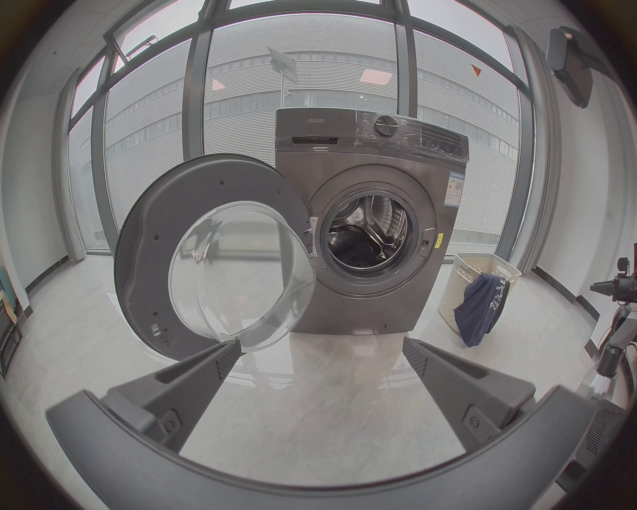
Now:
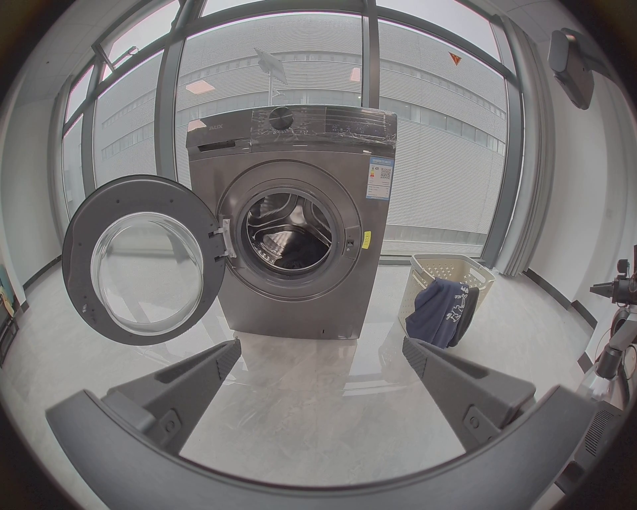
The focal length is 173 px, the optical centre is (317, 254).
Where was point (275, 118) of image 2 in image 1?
[381, 124]
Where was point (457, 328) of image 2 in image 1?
[494, 316]
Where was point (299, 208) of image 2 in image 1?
[359, 209]
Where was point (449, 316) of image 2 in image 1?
[491, 304]
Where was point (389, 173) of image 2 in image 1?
[461, 186]
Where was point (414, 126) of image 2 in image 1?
hidden
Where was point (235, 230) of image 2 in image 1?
[321, 229]
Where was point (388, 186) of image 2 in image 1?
[459, 196]
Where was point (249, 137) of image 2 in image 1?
[354, 138]
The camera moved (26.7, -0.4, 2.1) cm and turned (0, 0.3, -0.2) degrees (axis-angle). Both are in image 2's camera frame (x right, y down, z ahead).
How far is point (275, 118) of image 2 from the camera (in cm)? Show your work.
Same point in image 1: (381, 124)
Lens distortion: too large to triangulate
Estimated depth ~ 34.8 cm
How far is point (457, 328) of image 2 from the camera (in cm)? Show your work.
Same point in image 1: (494, 316)
Lens distortion: too large to triangulate
Estimated depth ~ 56.2 cm
